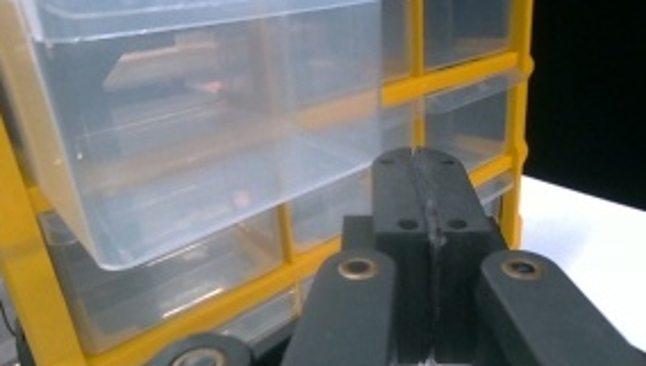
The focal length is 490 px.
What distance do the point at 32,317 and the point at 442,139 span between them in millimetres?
280

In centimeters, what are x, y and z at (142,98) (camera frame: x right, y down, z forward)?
(-5.1, -2.4, 14.2)

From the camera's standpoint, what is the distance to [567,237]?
0.524m

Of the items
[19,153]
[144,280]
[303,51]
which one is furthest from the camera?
[144,280]

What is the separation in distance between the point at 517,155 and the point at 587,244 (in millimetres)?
156

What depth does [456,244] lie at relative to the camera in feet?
0.266

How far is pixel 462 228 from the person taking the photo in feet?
0.269

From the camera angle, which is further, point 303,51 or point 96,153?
point 303,51

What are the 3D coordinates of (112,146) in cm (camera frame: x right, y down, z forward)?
(-5.8, -1.0, 14.2)

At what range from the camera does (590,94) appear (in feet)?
3.685

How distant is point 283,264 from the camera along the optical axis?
311 mm

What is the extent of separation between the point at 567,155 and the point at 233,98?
1.262 meters

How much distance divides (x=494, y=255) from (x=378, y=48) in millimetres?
129

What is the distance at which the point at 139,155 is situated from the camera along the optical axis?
14.7 centimetres

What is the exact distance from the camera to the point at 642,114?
3.444 ft

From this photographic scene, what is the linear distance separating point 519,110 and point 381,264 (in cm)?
39.4

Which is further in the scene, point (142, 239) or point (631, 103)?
point (631, 103)

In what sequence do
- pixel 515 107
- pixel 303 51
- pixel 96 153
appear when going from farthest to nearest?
pixel 515 107 → pixel 303 51 → pixel 96 153

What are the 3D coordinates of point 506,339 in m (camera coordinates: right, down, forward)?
(0.025, 0.021, 0.065)

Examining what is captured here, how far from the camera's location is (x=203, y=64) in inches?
5.83

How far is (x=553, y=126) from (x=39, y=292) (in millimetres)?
1249

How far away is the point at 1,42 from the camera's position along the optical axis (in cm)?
17.0

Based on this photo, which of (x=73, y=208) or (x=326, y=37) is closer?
(x=73, y=208)
